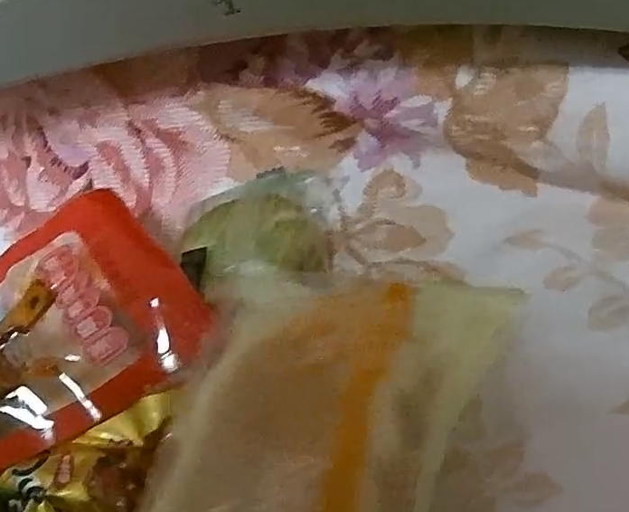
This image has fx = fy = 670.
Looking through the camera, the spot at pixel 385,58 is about 21.5 centimeters away.
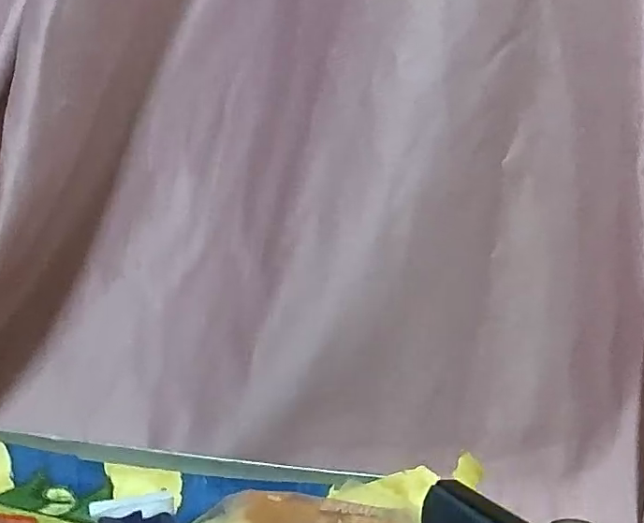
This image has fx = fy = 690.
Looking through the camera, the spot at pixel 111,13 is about 50.4 centimeters away.
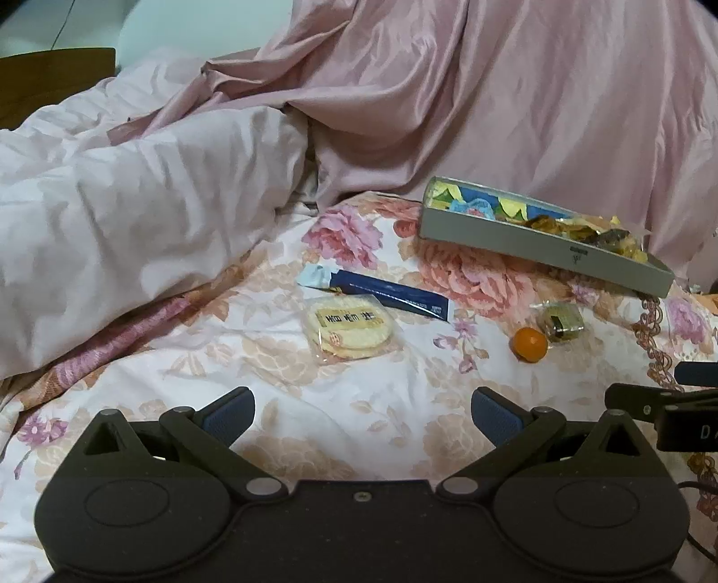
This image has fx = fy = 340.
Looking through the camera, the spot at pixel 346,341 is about 26.0 centimeters away.
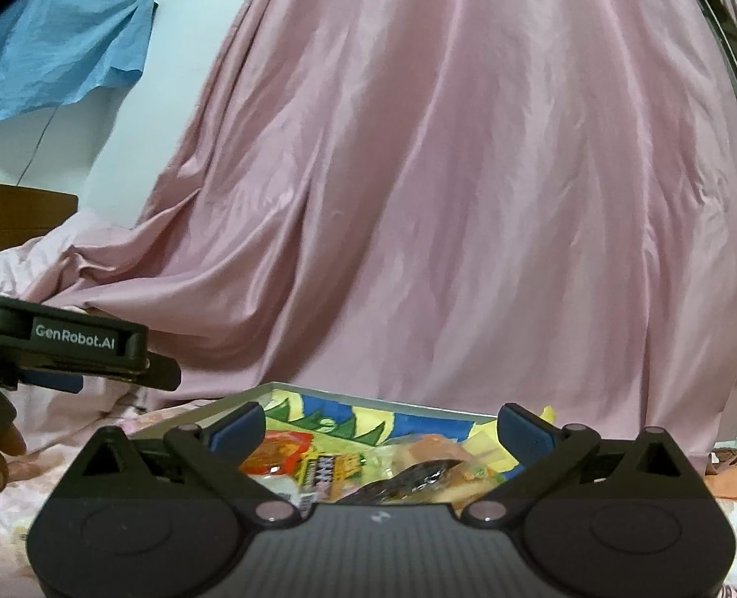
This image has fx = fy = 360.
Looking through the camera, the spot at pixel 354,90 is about 48.3 centimeters away.
